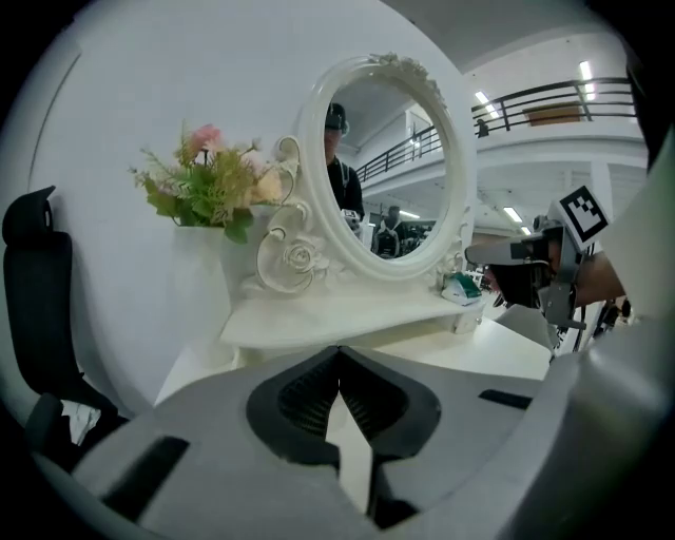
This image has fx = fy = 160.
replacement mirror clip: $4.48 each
Need depth of pixel 359,293 from the camera. (Unit: cm) Leave out the unit.
Answer:
39.0
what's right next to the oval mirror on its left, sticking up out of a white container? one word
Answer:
flowers
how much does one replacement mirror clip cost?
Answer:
$4.48
Distance from pixel 205,365 to the spot at pixel 347,315 in cm? Leave out the unit.
Answer:
28.0
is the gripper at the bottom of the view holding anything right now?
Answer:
no, it looks empty
how far away is the spot at pixel 347,315 from the camera in this shot
(Unit: cm) Leave out the unit.
Answer:
30.1
Estimate the distance between the camera and pixel 259,262. (Unit: cm) Leave out the unit.
Answer:
28.8
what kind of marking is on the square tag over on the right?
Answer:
a black and white blocky pattern
